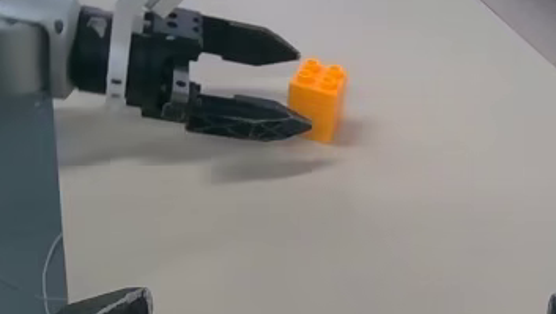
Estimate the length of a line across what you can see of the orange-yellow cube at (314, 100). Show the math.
Actual size ≈ 4.7 cm
Edge pixels: (309, 138), (320, 63)
Size in pixels = √((320 − 309)² + (138 − 63)²) = 76 px
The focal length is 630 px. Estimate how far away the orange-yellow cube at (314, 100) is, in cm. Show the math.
Distance from the camera = focal length × actual size / size in pixels = 630 × 4.7 / 76 = 39.0 cm
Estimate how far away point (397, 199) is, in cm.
36.7
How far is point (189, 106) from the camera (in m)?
0.352
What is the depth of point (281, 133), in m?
0.381
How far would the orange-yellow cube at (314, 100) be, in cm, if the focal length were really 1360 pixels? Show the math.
Distance from the camera = focal length × actual size / size in pixels = 1360 × 4.7 / 76 = 84.1 cm
